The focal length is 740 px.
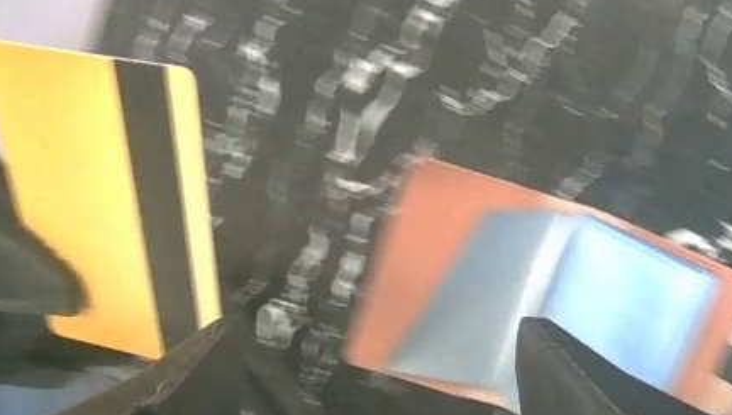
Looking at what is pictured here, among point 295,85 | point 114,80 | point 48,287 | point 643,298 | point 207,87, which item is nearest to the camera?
point 114,80

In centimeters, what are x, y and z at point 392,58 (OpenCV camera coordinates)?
(1.5, -8.4, 41.8)

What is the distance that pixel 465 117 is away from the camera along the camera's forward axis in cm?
37.8

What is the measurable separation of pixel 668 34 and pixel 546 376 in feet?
0.771

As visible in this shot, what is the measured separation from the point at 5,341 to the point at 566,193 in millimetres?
359

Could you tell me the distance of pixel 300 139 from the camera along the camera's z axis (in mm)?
473

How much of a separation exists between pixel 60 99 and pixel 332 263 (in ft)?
0.948

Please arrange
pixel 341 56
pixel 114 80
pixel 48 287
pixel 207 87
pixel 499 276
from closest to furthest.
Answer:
1. pixel 114 80
2. pixel 48 287
3. pixel 499 276
4. pixel 341 56
5. pixel 207 87

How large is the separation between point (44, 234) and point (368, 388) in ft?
0.859

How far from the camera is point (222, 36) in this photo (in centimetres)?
54.4

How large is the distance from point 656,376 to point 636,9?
0.156 metres

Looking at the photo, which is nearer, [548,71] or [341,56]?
[548,71]

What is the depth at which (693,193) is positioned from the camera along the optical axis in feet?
0.960

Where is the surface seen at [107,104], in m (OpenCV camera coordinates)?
(-0.056, -0.022, 0.162)

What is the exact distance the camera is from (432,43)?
1.306ft

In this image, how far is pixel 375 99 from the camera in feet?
1.400

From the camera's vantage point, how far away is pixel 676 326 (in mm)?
283

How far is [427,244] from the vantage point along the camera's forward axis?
1.067ft

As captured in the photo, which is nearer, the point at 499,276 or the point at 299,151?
the point at 499,276

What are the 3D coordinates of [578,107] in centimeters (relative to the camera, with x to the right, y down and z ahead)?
(9.7, -4.5, 33.2)

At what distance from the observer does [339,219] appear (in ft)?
1.453

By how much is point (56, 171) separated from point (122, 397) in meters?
0.093

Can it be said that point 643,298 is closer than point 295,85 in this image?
Yes
